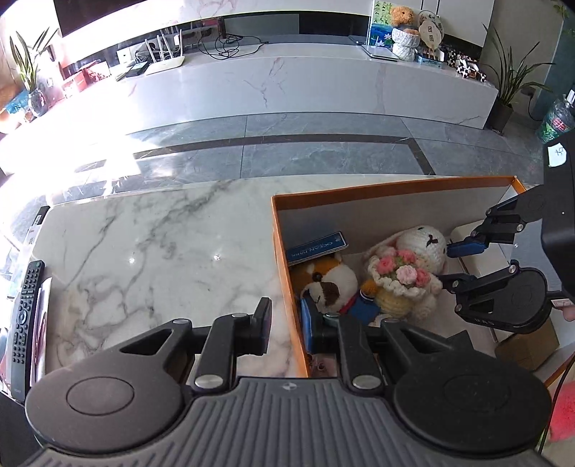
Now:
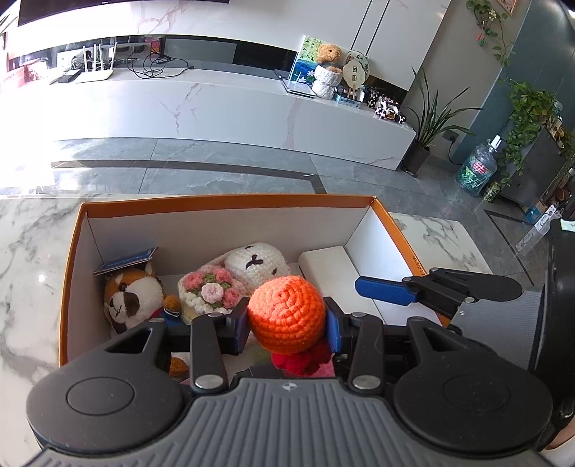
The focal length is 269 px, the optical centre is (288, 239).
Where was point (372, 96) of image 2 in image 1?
[450, 54]
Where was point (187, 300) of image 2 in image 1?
[385, 285]
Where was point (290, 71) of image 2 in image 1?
[367, 36]
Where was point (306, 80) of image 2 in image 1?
[385, 43]
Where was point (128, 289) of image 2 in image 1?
[324, 279]
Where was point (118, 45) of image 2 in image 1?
[182, 32]
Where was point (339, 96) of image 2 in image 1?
[420, 57]
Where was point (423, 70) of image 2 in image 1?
[493, 26]
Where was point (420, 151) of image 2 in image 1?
[504, 109]
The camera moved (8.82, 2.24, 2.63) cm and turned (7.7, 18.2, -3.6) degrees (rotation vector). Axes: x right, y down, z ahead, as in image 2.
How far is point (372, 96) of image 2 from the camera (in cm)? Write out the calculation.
Same point in image 1: (450, 54)
Lens distortion: too large to triangulate
Estimated depth ≈ 139.8 cm
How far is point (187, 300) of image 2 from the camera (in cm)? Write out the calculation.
Same point in image 1: (385, 285)
Lens distortion: too large to triangulate
Estimated depth ≈ 19.7 cm
